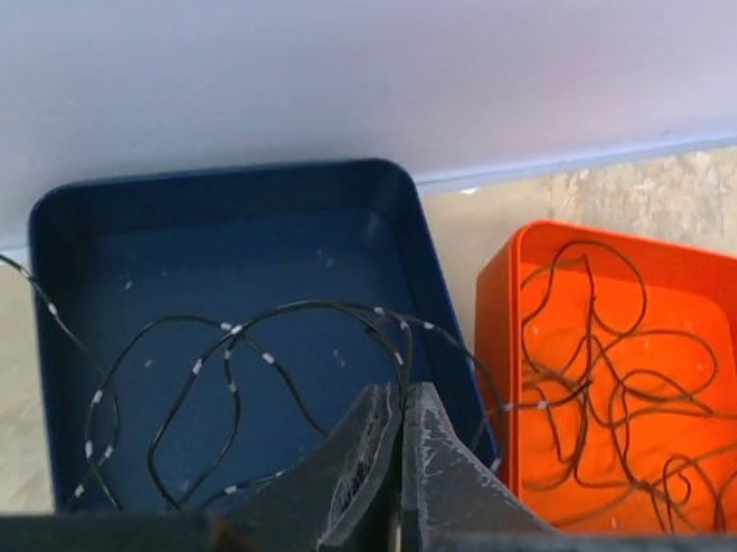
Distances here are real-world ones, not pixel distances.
What's the as-the-crow-flies distance from the spot at (539, 3) to the spot at (621, 417)? Round it. approx. 24 centimetres
Which one is closer to the lens, the spot at (429, 507) or the spot at (19, 411), in this image? the spot at (429, 507)
How far into the scene is the spot at (466, 208), counting from the camera? Round it. approx. 43 centimetres
Which of the spot at (557, 216) or the spot at (539, 3) is the shorter distance from the camera? the spot at (539, 3)
How far is the spot at (266, 103) from where the picture was taken? Round it. approx. 31 centimetres
Range to the spot at (621, 417)? Round it. approx. 39 centimetres
